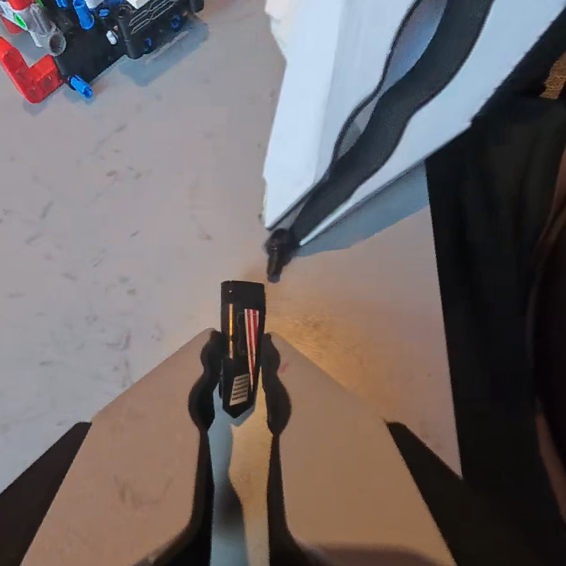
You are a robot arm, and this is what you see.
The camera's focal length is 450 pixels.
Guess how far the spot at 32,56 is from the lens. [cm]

Roughly 21.2 centimetres from the viewpoint.

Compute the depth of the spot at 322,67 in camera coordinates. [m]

Close to 0.132 metres.

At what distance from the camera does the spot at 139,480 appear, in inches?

Close to 2.9 inches.

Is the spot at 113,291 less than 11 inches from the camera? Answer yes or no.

Yes.

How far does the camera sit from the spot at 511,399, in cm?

I'd estimate 22.7 centimetres.

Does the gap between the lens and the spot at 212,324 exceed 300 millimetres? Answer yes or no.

No.

